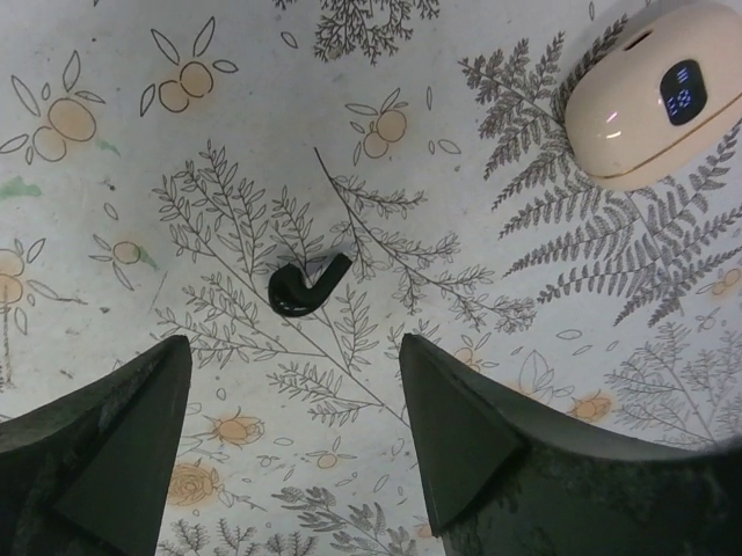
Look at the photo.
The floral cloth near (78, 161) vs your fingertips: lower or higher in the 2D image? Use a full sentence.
In the 2D image, the floral cloth near (78, 161) appears higher than the fingertips.

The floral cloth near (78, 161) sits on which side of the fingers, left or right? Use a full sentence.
With the gripper as reference, the floral cloth sits to the left.

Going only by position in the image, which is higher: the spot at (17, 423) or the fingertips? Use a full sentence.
In the image, the fingertips appear higher than the spot at (17, 423).

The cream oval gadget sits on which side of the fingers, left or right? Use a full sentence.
With the gripper as reference, the cream oval gadget sits to the right.

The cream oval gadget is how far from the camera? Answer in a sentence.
The camera's distance to the cream oval gadget comes out to 5.7in.

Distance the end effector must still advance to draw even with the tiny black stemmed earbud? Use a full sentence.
Moving straight along its axis, the tool tip reaches the level of the tiny black stemmed earbud after 1.1in.

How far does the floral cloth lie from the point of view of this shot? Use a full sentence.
The range from the camera to the floral cloth is 5.8in.

